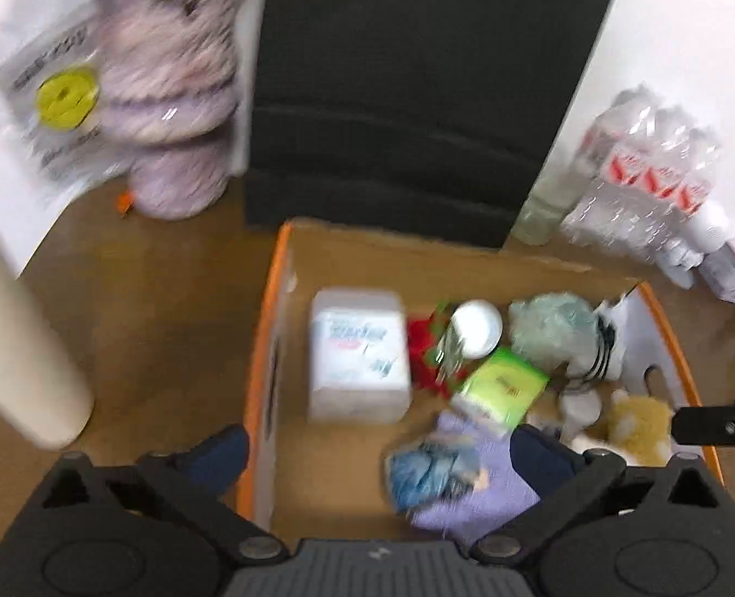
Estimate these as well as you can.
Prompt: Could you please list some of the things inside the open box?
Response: White labelled container, red item, green packet, crumpled blue item, purple cloth, pale green plastic, black cord

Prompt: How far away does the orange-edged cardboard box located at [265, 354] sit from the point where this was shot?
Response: 8.5 in.

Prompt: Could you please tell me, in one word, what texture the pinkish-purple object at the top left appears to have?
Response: Fluffy

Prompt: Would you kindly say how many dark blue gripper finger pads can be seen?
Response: There are two dark blue finger pads in view.

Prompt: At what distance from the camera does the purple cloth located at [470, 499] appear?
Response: 8.6 in.

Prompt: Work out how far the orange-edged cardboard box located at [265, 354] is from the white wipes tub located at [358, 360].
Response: 2.5 in.

